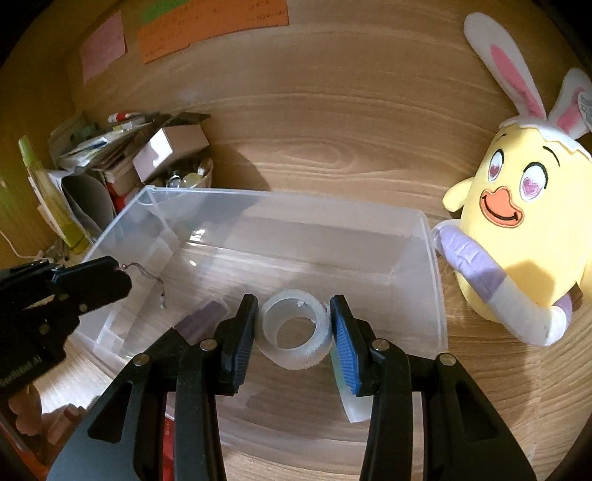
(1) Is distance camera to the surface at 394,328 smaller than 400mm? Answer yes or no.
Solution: Yes.
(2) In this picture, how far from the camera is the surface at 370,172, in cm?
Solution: Roughly 23.9cm.
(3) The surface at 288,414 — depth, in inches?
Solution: Roughly 5.0in.
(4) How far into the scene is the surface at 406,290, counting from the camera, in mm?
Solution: Roughly 154mm.
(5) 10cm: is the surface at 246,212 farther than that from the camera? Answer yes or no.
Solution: Yes.
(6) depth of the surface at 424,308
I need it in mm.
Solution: Roughly 114mm.
